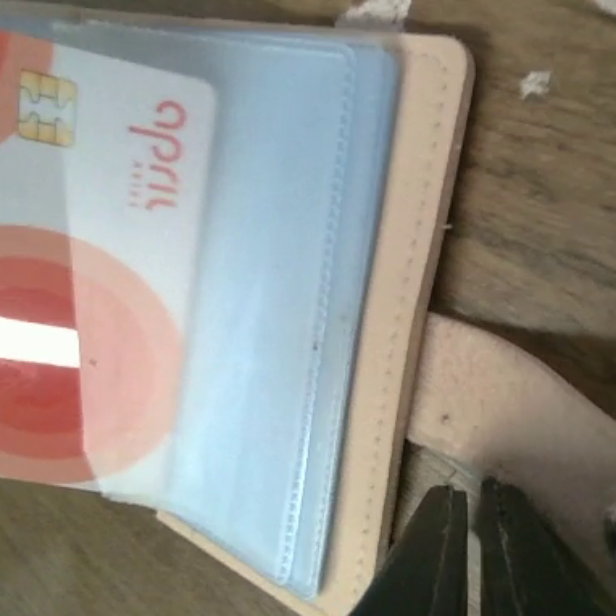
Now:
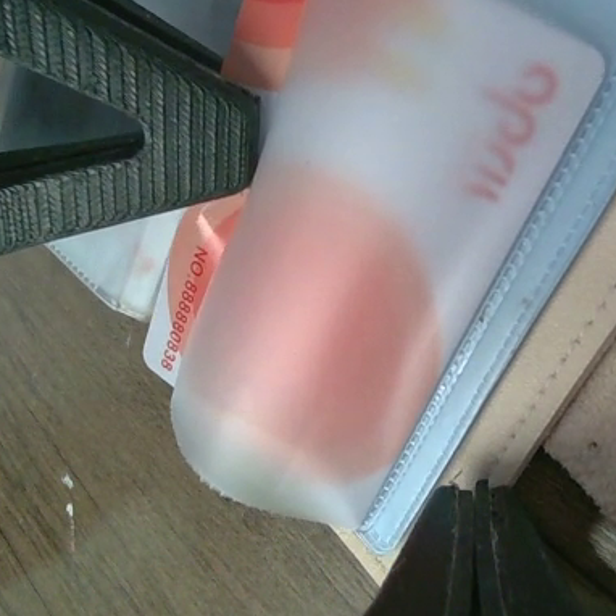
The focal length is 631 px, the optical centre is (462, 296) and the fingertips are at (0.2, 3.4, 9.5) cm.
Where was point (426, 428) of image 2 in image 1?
[303, 462]
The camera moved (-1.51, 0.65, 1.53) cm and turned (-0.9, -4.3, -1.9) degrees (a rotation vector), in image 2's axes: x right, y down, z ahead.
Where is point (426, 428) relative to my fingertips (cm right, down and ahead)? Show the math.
Match in image 1: (303, 462)
Lens distortion: small
With the camera's turn undone = (303, 462) rotated by (0.9, 4.3, 1.9) degrees = (348, 444)
Disparity in x = 348 - 426 = -78 px
Pixels from centre = 348 - 462 = -114 px
Depth = (focal length * move right - pixels from centre * move ahead) / disparity = (631 * (-1.51) - (-114) * 1.53) / (-78) = (-952.81 - (-174.42)) / (-78) = -778.39 / (-78) = 10.0 cm
Right of the camera = (x - centre x) * depth / focal length = (426 - 462) * 10.0 / 631 = -0.6 cm
Down from the camera = (y - centre y) * depth / focal length = (428 - 296) * 10.0 / 631 = 2.1 cm
Offset = (right, down, depth) - fingertips = (-0.6, 2.1, 10.0) - (0.2, 3.4, 9.5) = (-0.8, -1.3, 0.5) cm
If I closed now, would that point be between the fingertips? maybe
